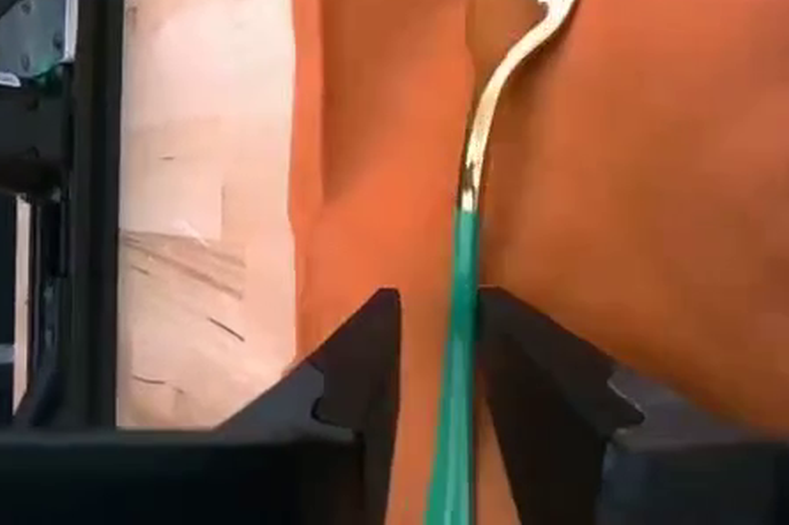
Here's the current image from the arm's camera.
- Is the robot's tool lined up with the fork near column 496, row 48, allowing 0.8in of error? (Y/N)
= N
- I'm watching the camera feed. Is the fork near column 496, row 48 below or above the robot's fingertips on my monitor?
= above
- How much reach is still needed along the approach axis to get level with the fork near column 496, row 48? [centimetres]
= 2.4
